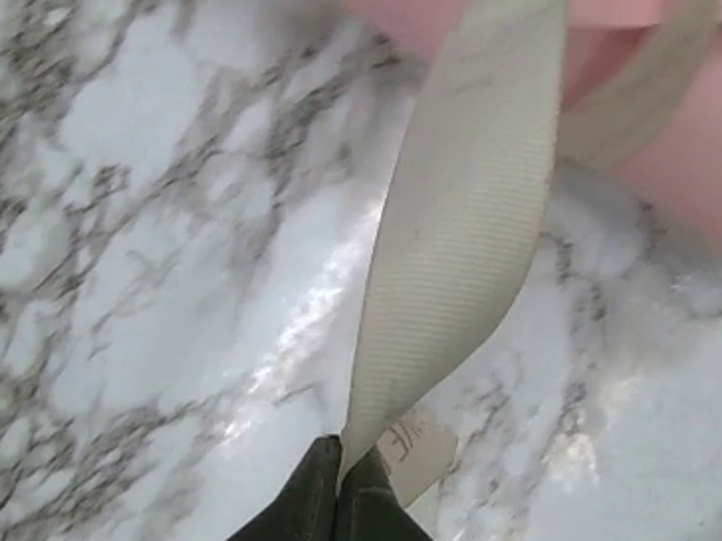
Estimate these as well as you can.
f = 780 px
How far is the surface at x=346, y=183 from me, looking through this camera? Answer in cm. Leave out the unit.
27.8
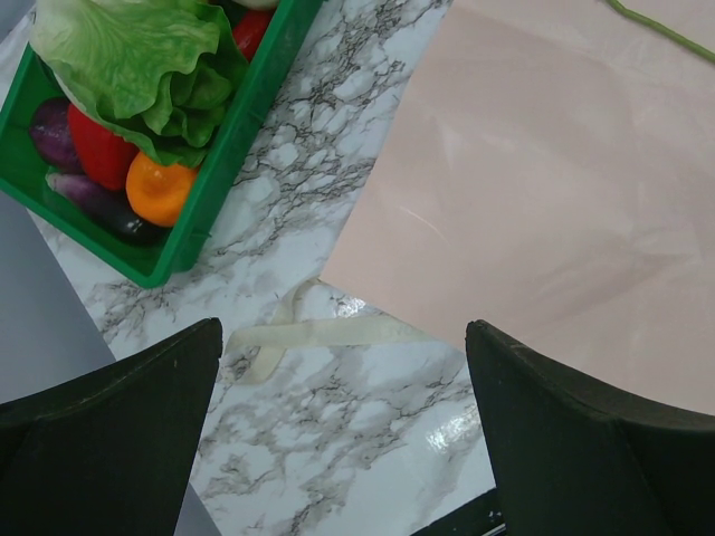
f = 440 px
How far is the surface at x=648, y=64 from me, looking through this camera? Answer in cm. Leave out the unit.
34.1
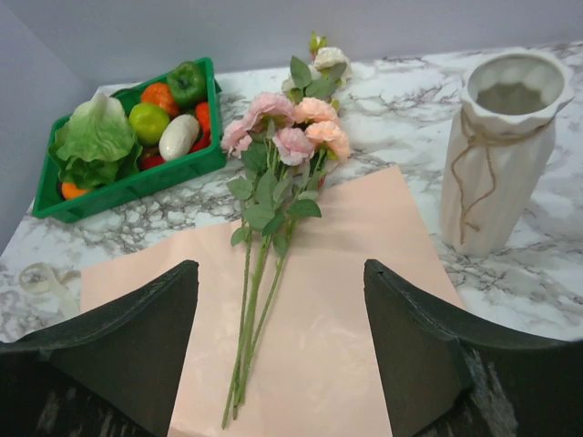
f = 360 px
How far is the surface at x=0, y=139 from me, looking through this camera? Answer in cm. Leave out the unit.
71.7
